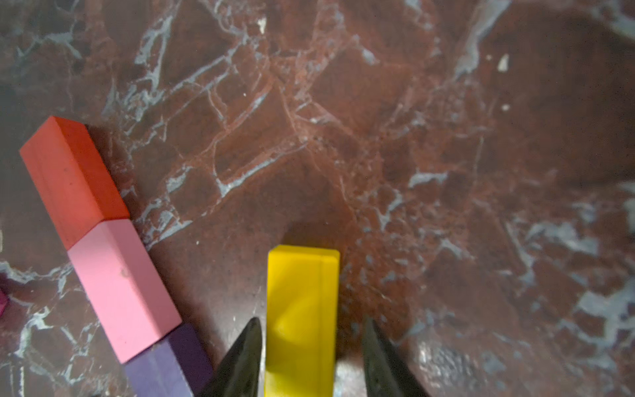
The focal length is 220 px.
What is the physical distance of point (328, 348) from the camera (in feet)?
0.289

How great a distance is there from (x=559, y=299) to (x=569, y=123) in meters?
0.061

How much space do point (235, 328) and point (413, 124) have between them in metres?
0.122

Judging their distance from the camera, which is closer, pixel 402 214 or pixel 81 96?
pixel 402 214

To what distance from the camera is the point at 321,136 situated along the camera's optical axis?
0.332 ft

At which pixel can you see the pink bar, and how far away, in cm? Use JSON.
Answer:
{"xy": [123, 288], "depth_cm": 10.7}

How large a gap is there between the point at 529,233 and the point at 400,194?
4.9cm

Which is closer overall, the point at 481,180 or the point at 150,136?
the point at 481,180

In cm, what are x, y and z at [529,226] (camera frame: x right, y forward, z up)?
(8.5, 8.6, -1.0)

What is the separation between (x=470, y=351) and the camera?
9.1 cm

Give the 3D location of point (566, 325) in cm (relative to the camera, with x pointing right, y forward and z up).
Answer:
(9.7, 8.4, -4.4)

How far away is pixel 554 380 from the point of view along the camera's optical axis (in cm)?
8.5

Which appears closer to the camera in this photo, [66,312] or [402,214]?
[402,214]

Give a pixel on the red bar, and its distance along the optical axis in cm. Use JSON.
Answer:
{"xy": [73, 178], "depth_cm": 11.1}

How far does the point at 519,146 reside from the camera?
0.086 meters

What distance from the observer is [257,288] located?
0.109m

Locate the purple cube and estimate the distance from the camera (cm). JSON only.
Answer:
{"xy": [165, 368], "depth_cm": 10.4}

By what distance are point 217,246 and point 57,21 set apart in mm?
158

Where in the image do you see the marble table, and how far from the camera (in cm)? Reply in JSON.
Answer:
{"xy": [447, 137], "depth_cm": 9.1}

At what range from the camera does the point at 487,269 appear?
8.9cm

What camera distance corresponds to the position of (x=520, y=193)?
86 mm

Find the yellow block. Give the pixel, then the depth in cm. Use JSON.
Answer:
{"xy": [302, 316], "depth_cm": 8.9}
